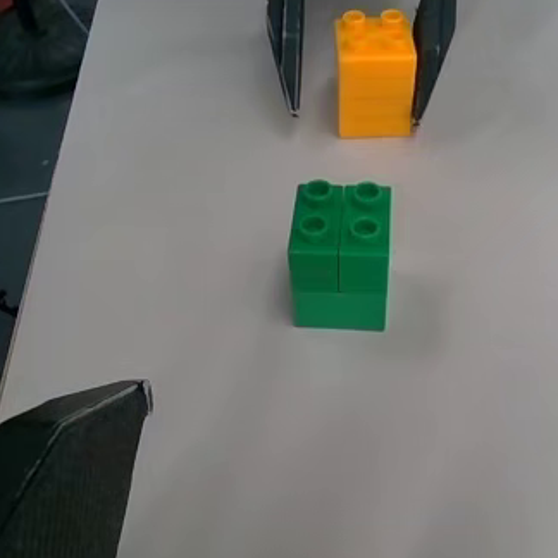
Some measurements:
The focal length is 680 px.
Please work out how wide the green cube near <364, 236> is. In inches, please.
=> 0.5 in
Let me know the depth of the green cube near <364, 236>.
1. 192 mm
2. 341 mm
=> 1
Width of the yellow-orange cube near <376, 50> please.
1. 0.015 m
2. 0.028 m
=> 2
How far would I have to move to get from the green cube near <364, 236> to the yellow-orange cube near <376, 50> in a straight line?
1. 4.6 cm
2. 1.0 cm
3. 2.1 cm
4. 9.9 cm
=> 4
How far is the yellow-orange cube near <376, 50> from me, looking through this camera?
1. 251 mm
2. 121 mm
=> 1
